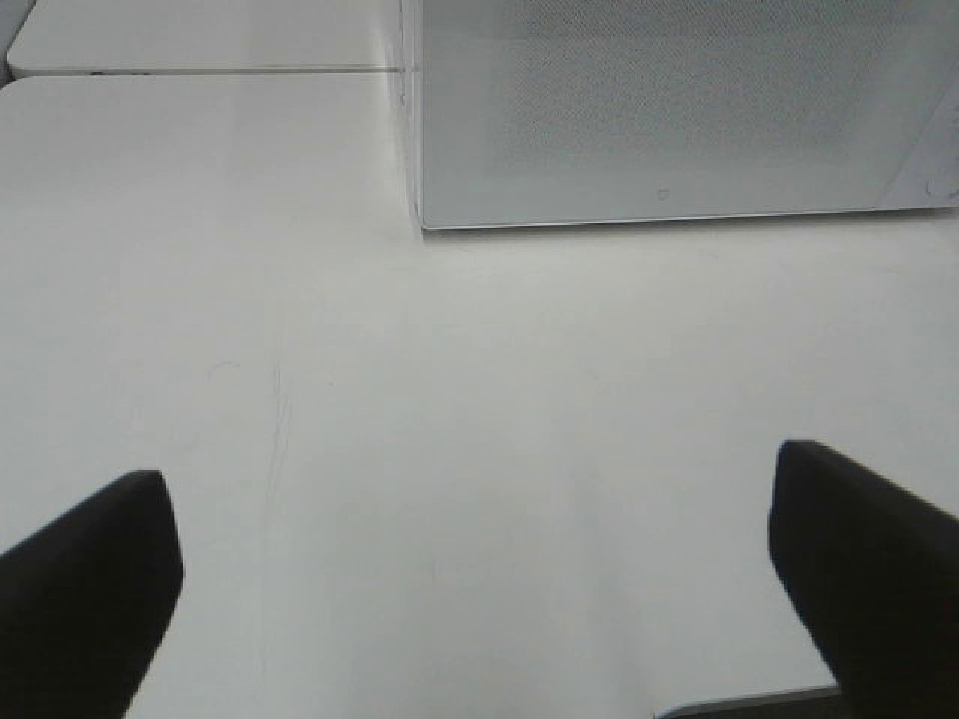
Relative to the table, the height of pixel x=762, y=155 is 0.07 m.
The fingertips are 0.26 m off the table.
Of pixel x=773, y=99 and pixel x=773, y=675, pixel x=773, y=99 is higher.
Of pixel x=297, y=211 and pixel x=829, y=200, pixel x=297, y=211 is lower.
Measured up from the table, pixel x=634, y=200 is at 0.04 m.
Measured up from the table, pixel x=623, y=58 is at 0.15 m.
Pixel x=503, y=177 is 0.06 m above the table.
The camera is 0.37 m above the table.
